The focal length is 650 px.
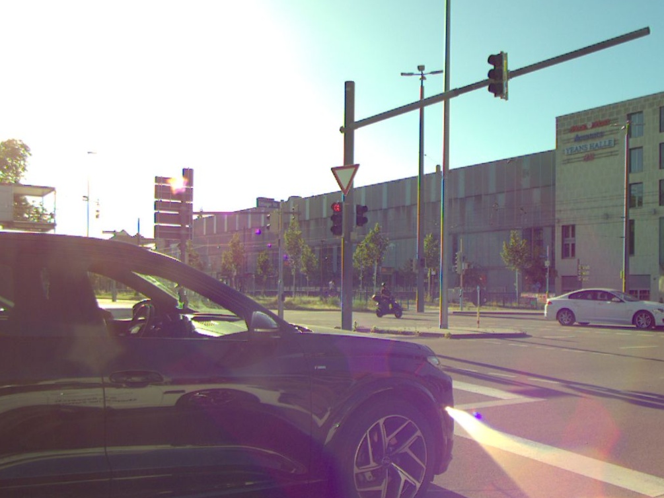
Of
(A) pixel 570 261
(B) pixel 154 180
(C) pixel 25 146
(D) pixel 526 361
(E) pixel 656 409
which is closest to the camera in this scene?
(E) pixel 656 409

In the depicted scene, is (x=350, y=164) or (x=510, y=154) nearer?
(x=350, y=164)

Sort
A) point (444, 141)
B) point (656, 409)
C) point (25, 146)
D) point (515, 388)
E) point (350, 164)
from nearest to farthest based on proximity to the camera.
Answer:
point (656, 409) → point (515, 388) → point (350, 164) → point (444, 141) → point (25, 146)

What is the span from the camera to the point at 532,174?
7759 cm

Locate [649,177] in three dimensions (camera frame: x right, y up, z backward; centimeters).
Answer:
(3172, 682, -6640)

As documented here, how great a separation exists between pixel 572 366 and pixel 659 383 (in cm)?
162

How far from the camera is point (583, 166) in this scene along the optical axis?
72.2 metres

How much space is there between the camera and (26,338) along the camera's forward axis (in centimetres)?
291

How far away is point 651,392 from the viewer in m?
8.78

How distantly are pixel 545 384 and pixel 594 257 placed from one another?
66540 millimetres

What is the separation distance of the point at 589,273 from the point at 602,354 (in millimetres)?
62173

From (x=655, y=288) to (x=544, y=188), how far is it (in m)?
16.8

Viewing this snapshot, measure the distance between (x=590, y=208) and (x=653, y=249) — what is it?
8078mm

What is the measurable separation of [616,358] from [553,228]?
65555mm

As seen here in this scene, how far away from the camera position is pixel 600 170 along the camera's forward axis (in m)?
70.5

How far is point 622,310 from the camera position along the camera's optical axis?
24314 mm

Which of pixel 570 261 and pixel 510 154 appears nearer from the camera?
pixel 570 261

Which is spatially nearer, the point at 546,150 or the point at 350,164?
the point at 350,164

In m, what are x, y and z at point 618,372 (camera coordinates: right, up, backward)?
(4.64, -1.93, -10.59)

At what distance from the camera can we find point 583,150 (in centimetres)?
7206

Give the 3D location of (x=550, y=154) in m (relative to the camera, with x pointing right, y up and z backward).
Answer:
(25.01, 10.42, -75.90)

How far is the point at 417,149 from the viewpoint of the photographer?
4117 cm

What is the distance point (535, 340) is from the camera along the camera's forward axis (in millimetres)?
15541
